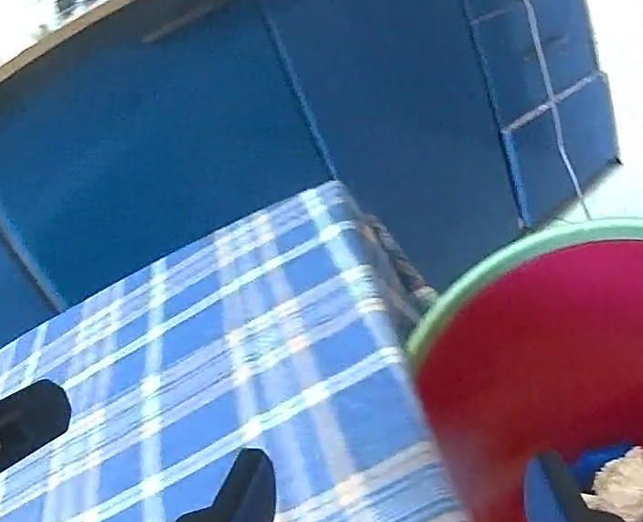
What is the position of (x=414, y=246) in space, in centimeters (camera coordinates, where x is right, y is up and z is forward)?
(17.4, 2.8, 104.5)

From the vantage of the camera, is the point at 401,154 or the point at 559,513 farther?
the point at 401,154

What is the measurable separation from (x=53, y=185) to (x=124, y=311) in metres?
0.324

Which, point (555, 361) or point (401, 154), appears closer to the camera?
point (555, 361)

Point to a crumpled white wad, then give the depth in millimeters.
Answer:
(625, 479), 345 millimeters

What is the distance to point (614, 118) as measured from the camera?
1.252 metres

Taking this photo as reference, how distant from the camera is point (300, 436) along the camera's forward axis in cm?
26.3

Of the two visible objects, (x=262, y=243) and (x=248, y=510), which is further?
(x=262, y=243)

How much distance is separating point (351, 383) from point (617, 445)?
27.6 centimetres

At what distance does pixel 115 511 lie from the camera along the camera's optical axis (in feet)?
0.901

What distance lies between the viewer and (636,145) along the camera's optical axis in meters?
1.243

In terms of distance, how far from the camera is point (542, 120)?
1125mm

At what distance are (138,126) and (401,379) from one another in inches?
23.60

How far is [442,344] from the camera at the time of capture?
0.331 m

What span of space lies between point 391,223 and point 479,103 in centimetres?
29.9

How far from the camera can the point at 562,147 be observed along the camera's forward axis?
3.877ft

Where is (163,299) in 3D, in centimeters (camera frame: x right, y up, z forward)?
(-13.2, -3.0, 45.3)

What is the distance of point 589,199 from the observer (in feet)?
4.099
